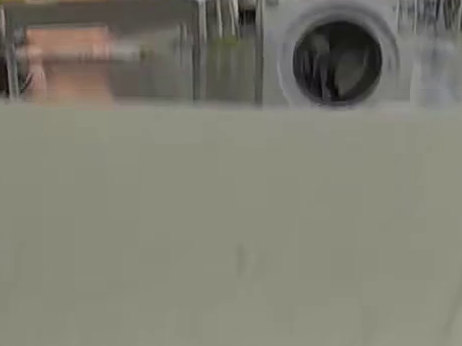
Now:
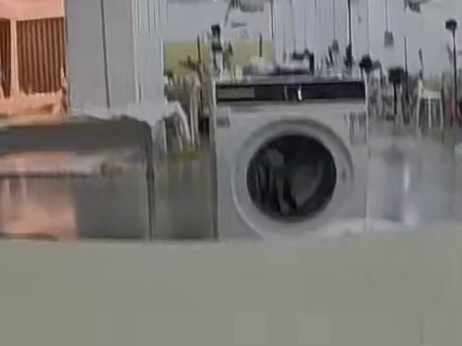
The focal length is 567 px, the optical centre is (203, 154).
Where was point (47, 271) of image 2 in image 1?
[107, 127]
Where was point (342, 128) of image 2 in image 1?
[391, 17]
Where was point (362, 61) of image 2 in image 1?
out of view
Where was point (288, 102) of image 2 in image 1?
out of view
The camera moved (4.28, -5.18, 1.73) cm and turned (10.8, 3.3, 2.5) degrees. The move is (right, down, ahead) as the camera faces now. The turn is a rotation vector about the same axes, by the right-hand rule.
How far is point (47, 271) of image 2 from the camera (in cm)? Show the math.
Match in image 1: (107, 127)
Lens distortion: too large to triangulate
Depth by eye ≈ 87.3 cm
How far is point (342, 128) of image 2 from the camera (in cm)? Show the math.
Match in image 1: (391, 17)
Lens distortion: too large to triangulate
Depth by eye ≈ 209.0 cm
